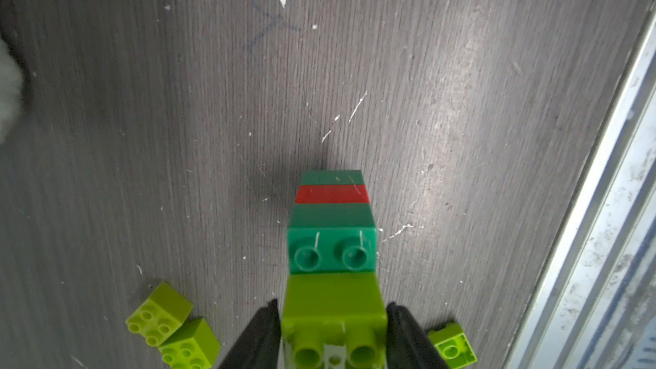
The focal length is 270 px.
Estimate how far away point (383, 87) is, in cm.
17.3
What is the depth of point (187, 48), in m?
0.17
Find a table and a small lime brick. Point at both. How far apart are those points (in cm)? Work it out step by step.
Table: pixel (141, 103), depth ≈ 17.9 cm
Small lime brick: pixel (451, 346), depth ≈ 22.0 cm
Gap across the image ≈ 28.1 cm
Depth gap = 22.0 − 17.9 = 4.1 cm
Straight-line distance = √(gap across the image² + depth gap²) = √(28.1² + 4.1²) = 28.4 cm
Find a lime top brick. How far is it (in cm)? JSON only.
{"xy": [331, 340], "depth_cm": 8.1}
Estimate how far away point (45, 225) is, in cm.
20.7
